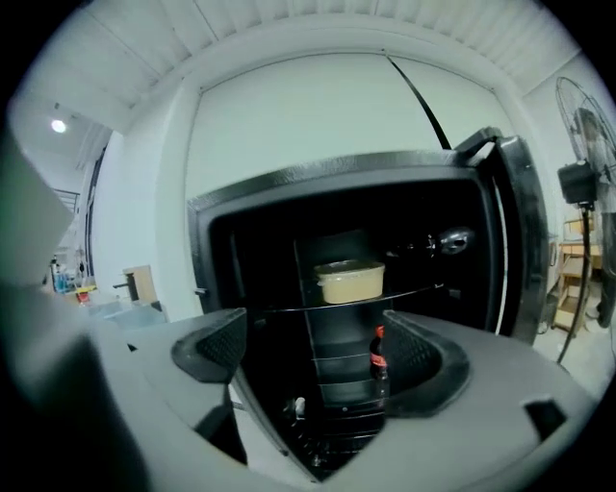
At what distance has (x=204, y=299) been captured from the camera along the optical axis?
142 mm

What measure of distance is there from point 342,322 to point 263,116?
3.831 ft

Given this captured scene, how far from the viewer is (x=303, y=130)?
70.0 cm

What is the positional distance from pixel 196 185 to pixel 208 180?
0.360ft

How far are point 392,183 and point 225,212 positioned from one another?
167 mm

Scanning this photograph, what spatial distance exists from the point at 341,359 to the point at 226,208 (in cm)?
52.4

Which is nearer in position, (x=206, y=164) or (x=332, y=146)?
(x=332, y=146)

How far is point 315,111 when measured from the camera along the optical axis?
0.693 m

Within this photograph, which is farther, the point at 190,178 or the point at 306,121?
the point at 190,178

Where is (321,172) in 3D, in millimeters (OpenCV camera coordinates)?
(10, -65, 126)

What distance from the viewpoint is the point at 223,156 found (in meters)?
0.763

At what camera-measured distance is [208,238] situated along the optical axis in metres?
0.141

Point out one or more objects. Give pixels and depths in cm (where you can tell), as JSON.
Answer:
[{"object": "red-capped bottle", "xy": [377, 356], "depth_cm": 26.5}, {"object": "door", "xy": [510, 239]}, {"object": "glass shelf", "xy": [396, 295]}]

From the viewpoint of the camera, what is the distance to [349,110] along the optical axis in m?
0.671

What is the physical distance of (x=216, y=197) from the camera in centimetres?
14.0

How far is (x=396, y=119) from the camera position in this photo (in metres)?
0.642

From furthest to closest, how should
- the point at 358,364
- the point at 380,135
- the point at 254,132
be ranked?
the point at 254,132 → the point at 380,135 → the point at 358,364

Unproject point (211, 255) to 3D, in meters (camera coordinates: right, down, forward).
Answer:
(-0.110, 0.013, 0.141)
